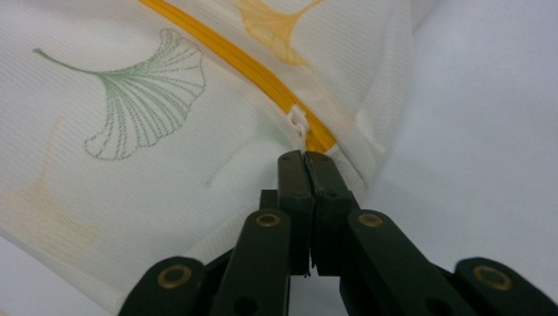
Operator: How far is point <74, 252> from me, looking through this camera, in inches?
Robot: About 4.0in
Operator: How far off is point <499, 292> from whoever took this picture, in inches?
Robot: About 2.0in
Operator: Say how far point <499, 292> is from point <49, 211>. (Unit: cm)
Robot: About 13.3cm
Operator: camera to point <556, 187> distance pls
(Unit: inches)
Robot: About 5.0in
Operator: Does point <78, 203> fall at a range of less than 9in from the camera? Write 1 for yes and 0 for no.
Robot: 1
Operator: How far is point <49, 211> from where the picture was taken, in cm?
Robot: About 10.2cm
